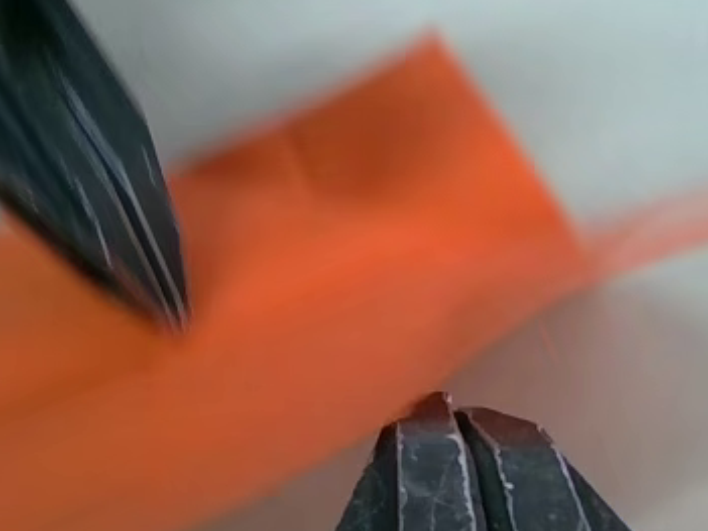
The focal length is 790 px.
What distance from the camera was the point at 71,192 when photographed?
140 mm

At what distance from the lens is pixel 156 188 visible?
0.147 metres

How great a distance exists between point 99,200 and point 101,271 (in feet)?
0.040

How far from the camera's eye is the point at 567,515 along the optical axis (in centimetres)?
6.6

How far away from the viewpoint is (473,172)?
161mm

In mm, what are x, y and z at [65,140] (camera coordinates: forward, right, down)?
(143, -50, -22)

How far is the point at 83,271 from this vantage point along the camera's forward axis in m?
0.143

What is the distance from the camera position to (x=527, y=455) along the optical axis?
2.90 inches

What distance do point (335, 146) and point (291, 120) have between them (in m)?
0.015

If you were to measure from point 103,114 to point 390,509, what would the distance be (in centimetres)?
10.4

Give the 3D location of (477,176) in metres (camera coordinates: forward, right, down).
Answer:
(0.160, 0.025, -0.018)

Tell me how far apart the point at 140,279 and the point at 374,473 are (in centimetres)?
8.0

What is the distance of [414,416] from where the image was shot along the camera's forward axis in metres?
0.084

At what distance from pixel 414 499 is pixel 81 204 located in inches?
3.69

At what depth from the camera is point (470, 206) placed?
0.510 ft

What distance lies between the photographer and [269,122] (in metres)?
0.178

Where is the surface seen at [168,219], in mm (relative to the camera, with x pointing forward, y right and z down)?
(147, -33, -8)
